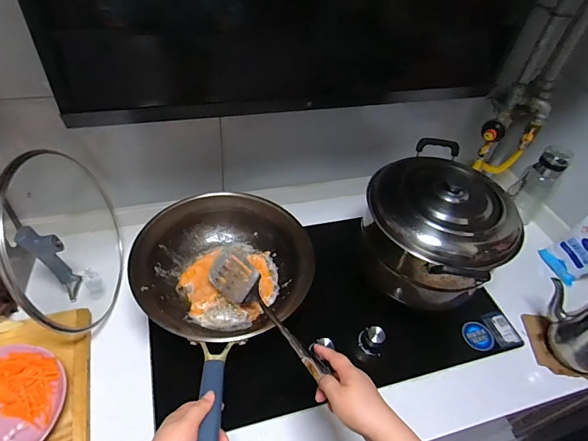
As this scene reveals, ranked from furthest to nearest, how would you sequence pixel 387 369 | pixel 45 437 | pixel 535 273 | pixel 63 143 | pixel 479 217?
pixel 535 273 > pixel 387 369 > pixel 63 143 > pixel 479 217 > pixel 45 437

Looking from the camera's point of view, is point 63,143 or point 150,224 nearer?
point 150,224

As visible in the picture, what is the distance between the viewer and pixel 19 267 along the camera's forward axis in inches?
29.92

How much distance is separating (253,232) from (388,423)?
1.586 ft

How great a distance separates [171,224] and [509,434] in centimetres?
154.1

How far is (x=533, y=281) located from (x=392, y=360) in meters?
0.449

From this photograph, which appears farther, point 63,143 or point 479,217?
point 63,143

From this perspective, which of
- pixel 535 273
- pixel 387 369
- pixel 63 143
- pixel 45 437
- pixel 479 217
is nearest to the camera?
pixel 45 437

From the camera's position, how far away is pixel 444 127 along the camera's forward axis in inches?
46.17

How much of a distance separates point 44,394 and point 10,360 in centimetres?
8.0

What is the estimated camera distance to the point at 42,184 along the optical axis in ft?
2.731

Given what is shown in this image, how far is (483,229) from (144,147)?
803mm

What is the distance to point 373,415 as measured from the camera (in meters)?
0.453

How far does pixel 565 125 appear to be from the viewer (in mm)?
957

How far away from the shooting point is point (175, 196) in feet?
3.433

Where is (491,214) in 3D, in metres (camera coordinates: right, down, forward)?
(0.363, -0.011, 0.715)

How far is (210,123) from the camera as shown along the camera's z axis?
1.010 metres

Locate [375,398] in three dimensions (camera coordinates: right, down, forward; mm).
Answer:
(100, 218, 472)

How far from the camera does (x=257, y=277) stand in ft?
2.279

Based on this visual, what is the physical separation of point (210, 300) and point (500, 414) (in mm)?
754

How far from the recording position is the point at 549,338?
83.4 cm

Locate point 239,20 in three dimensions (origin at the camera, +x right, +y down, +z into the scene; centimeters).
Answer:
(-18.9, -68.8, 131.6)
